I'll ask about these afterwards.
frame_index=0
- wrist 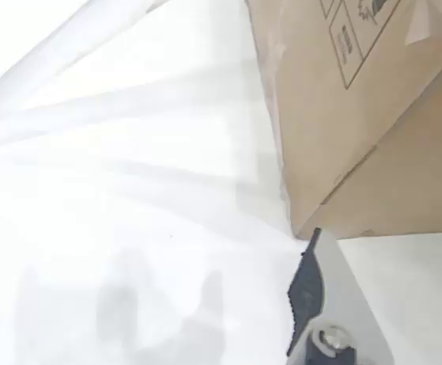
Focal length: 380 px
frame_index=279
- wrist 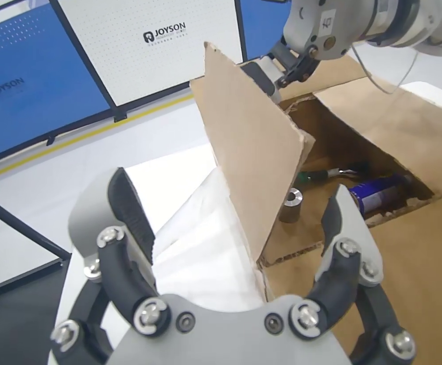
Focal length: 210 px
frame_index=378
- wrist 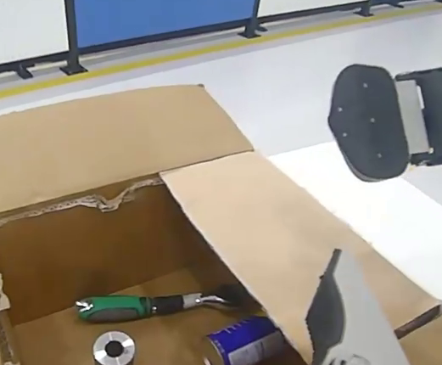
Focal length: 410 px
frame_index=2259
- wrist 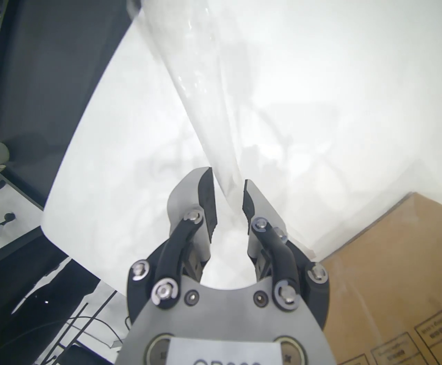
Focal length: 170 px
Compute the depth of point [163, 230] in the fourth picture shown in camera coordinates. About 223 millimetres
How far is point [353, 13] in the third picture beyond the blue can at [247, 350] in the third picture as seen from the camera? About 3615 millimetres
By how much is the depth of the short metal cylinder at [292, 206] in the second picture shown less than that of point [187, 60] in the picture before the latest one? 2460 millimetres
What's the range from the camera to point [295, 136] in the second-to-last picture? About 2116 millimetres
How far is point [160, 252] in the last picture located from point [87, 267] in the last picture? About 296 millimetres
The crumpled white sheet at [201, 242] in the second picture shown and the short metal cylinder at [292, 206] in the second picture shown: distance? About 168 millimetres
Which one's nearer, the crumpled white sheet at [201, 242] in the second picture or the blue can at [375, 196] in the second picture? The blue can
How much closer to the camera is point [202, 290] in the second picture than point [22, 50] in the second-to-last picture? 1916 millimetres
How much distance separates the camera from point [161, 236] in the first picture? About 238 millimetres
